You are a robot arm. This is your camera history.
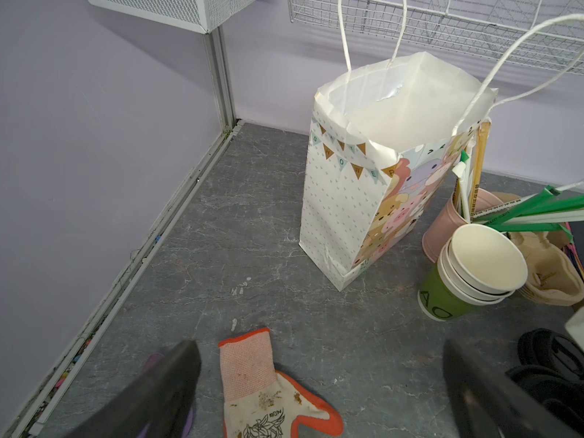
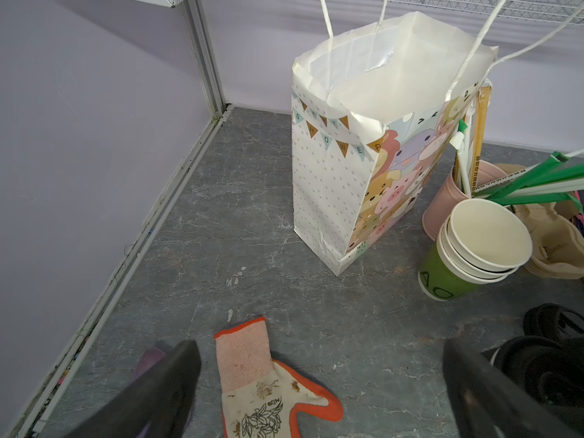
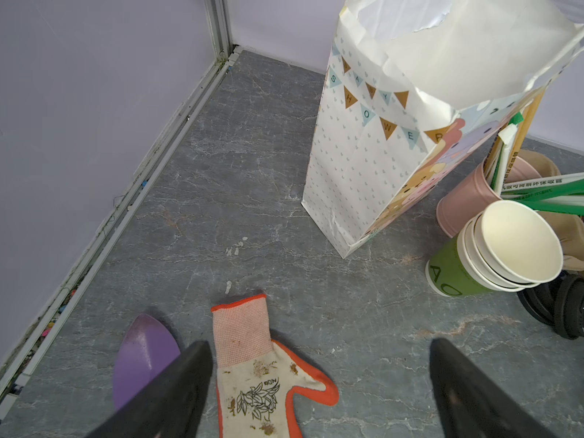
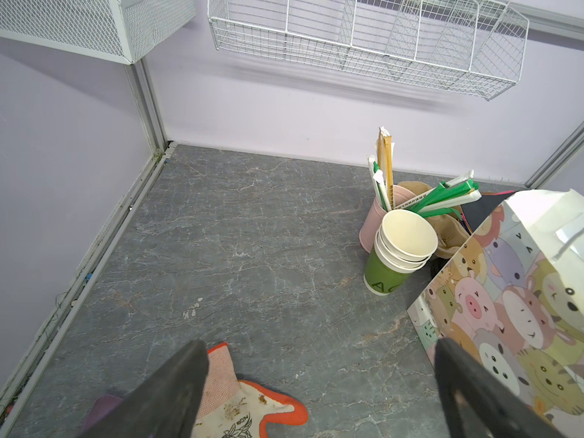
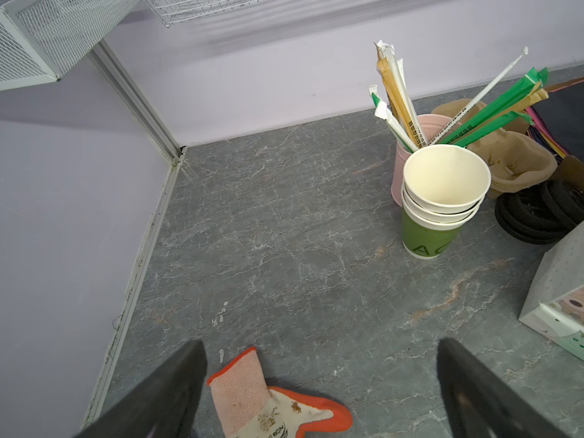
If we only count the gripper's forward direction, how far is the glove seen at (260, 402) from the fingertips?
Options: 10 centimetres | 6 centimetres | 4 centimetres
10 centimetres
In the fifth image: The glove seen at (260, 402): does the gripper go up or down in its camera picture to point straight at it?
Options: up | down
down
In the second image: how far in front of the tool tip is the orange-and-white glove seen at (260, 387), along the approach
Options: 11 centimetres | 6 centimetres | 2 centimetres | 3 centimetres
11 centimetres
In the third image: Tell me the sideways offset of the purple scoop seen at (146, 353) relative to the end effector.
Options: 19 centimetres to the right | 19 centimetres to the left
19 centimetres to the left
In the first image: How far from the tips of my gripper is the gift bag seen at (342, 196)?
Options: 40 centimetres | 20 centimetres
20 centimetres
